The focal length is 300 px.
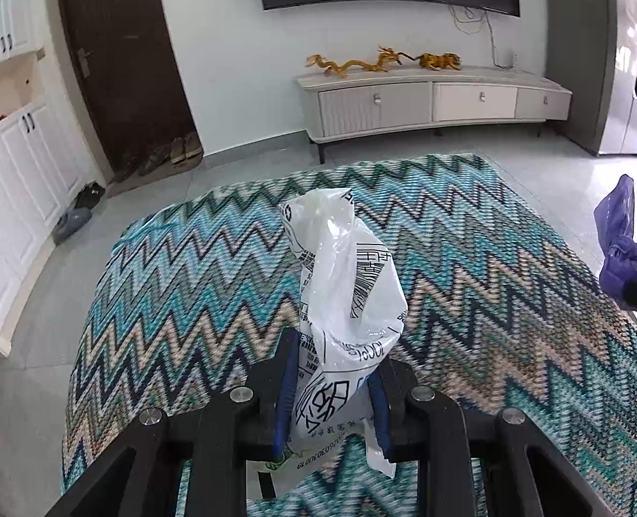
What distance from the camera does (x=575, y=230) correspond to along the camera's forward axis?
90.4 centimetres

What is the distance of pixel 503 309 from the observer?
0.782ft

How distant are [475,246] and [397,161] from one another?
195mm

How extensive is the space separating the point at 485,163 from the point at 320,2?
1.308m

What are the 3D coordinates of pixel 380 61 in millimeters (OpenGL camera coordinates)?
(307, 1008, -1295)

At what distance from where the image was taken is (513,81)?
4.139ft

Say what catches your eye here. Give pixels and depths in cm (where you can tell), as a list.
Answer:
- wrapper (622, 237)
- white plastic bag (346, 292)
- dark door (124, 55): 147.6 cm
- low TV cabinet (434, 99): 131.5 cm

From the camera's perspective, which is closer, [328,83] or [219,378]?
[219,378]

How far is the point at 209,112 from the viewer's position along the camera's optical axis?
144.7cm

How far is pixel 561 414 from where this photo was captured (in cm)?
15.7

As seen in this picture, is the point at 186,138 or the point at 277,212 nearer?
the point at 277,212

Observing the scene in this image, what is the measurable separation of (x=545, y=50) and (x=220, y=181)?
7.974ft

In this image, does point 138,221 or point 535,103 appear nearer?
point 138,221

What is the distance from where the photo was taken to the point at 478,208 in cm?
34.3

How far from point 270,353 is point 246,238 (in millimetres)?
159

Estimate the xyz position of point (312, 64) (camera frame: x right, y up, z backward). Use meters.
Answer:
(-0.039, 0.919, -1.231)

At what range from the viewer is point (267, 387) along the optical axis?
8.1cm

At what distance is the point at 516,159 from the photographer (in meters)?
1.322
